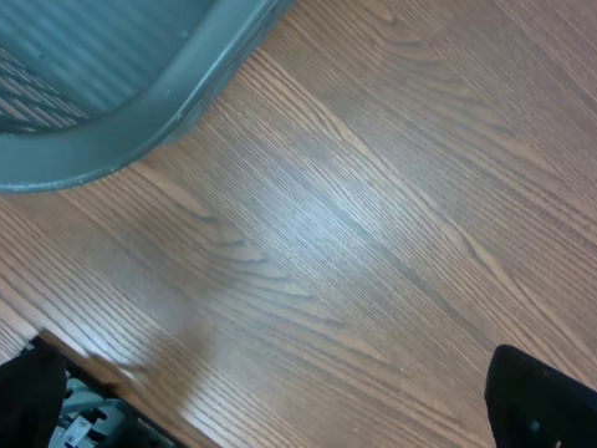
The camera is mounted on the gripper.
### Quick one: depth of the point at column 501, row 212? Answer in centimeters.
It's 46.5 cm away.

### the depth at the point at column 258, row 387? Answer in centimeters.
About 42.6 cm.

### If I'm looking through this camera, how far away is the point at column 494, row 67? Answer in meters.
Estimated at 0.456 m.

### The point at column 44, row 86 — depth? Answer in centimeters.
It's 36.2 cm away.

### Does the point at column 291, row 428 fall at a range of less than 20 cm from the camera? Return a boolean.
False

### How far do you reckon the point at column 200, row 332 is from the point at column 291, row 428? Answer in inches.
5.7 in

